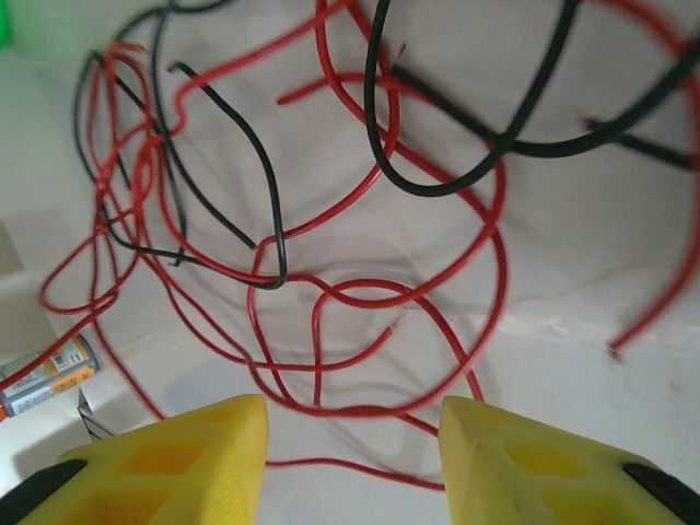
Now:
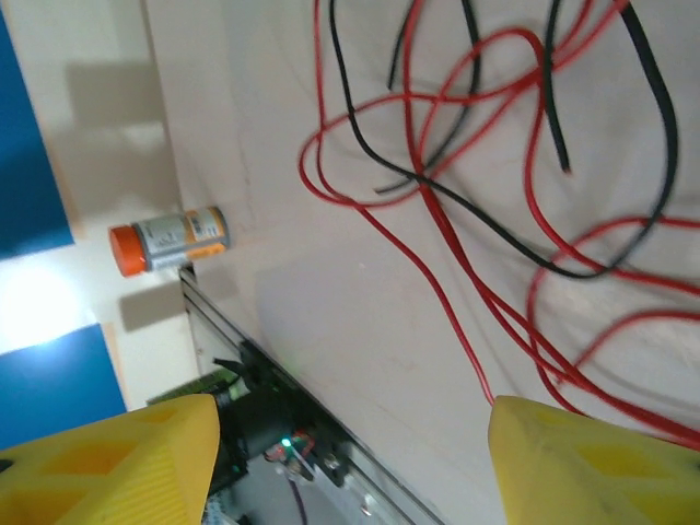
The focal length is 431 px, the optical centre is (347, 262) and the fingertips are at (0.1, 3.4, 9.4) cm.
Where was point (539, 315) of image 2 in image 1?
[262, 321]
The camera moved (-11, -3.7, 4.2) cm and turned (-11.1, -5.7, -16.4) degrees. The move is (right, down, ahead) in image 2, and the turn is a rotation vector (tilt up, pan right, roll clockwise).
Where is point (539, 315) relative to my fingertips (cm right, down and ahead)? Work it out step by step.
Match in image 1: (262, 321)
Lens distortion: small
Corrected for the turn = (262, 321) rotated by (11.1, 5.7, 16.4) degrees = (304, 218)
Parallax in x = 304 - 539 = -235 px
Pixels from centre = 304 - 347 = -43 px
Depth = (focal length * move right - pixels from centre * move ahead) / parallax = (431 * (-11) - (-43) * 4.2) / (-235) = (-4741 - (-180.6)) / (-235) = -4560.4 / (-235) = 19.4 cm
Right of the camera = (x - centre x) * depth / focal length = (539 - 347) * 19.4 / 431 = 8.6 cm
Down from the camera = (y - centre y) * depth / focal length = (315 - 262) * 19.4 / 431 = 2.4 cm
From the fingertips = (right, down, depth) - fingertips = (8.6, 2.4, 19.4) - (0.1, 3.4, 9.4) = (8.5, -1.0, 10.0) cm
Would closing now pinch that exact spot? no
